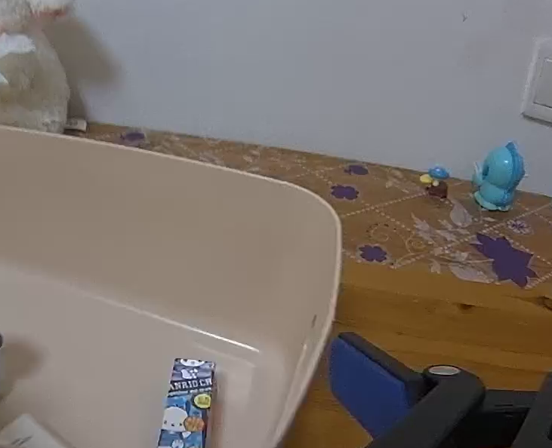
Question: At what distance from the camera does the point at (35, 3) appear? Answer in m. Round it.
Answer: 0.49

Question: Please report the distance between the lens and the wooden table @ (439, 321). Answer in m. Round it.
Answer: 0.42

Question: Camera-to-plush lamb @ (1, 35) range? Answer in m. Round it.
Answer: 0.49

Question: How far back from the lens is the beige basket @ (100, 163)? Answer in m. Round it.
Answer: 0.33

Question: Figure out whether the blue figurine @ (498, 178) or the point at (69, 326) is nearer the camera.
Answer: point at (69, 326)

Question: Depth estimate for the point at (209, 69), please. Answer in m. Round it.
Answer: 0.61

Question: Judge whether the point at (217, 35) lies more than 0.24 m away from the camera. Reply YES or NO.
Answer: YES

Question: What's the camera depth reading for the point at (329, 142)? Answer in m. Round it.
Answer: 0.64

